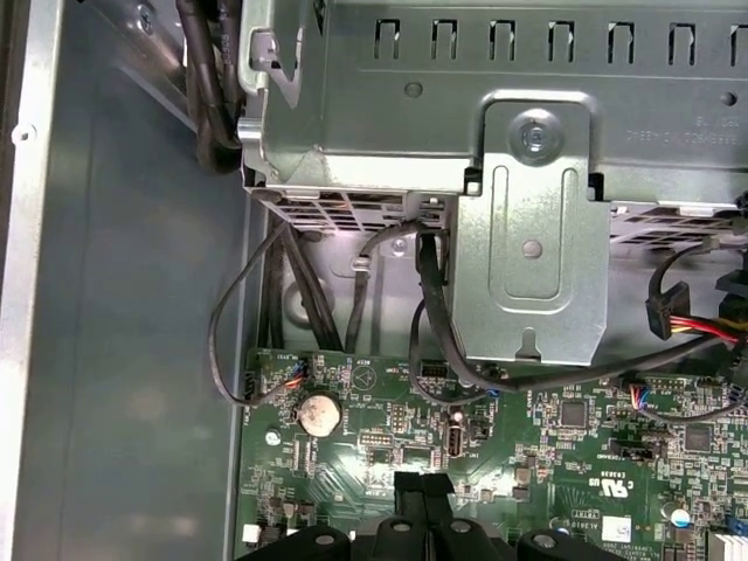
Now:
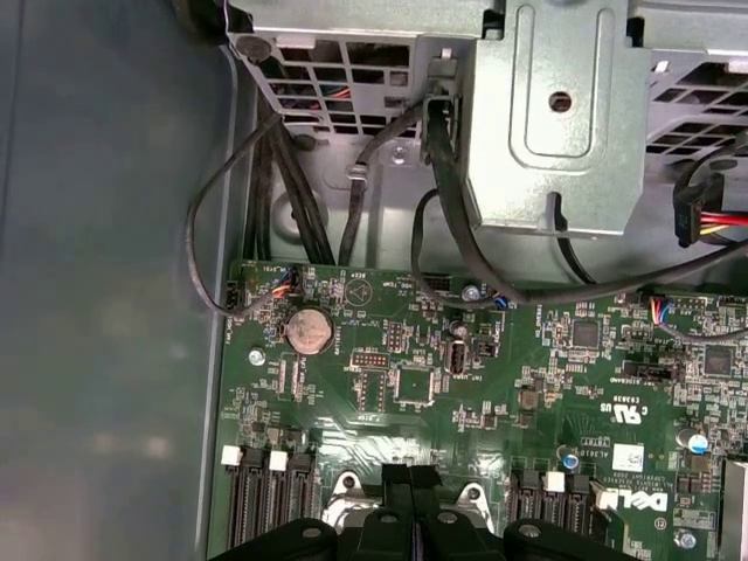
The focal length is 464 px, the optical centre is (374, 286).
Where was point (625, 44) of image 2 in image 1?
[588, 198]
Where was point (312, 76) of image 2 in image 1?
[318, 206]
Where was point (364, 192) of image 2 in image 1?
[367, 280]
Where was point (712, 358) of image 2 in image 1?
[692, 435]
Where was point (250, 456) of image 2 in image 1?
[268, 533]
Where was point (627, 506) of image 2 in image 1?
out of view
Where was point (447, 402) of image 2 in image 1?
hidden
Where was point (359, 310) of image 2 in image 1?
[365, 394]
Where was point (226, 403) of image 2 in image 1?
[245, 480]
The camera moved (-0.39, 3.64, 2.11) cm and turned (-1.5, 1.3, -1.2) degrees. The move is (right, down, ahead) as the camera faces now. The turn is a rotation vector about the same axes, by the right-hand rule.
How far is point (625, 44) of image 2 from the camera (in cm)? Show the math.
Same point in image 1: (588, 198)
Lens distortion: small
Corrected for the turn = (588, 198) rotated by (1.5, -1.3, 1.2) degrees = (578, 191)
Shift in y = 191 - 44 = 147 px
Pixels from centre = 191 - 286 = -95 px
Depth = (focal length * move down - pixels from centre * move ahead) / shift = (464 * 3.64 - (-95) * 2.11) / 147 = (1688.96 - (-200.45)) / 147 = 1889.41 / 147 = 12.9 cm
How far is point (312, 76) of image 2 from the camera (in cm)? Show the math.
Same point in image 1: (318, 206)
Lens distortion: small
Corrected for the turn = (318, 206) rotated by (1.5, -1.3, 1.2) degrees = (309, 192)
Shift in y = 192 - 76 = 116 px
Pixels from centre = 192 - 286 = -94 px
Depth = (focal length * move down - pixels from centre * move ahead) / shift = (464 * 3.64 - (-94) * 2.11) / 116 = (1688.96 - (-198.34)) / 116 = 1887.3 / 116 = 16.3 cm
